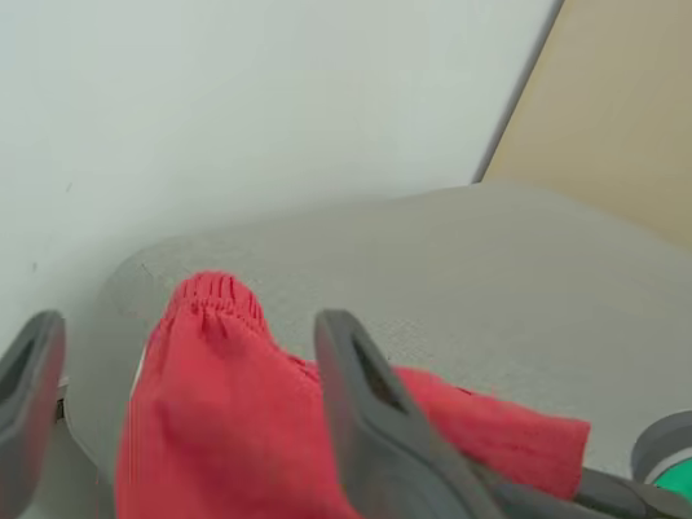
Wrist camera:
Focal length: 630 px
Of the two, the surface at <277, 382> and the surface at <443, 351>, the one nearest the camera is the surface at <277, 382>.
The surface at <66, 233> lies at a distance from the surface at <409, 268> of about 393 mm.
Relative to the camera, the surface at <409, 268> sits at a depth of 761 mm.
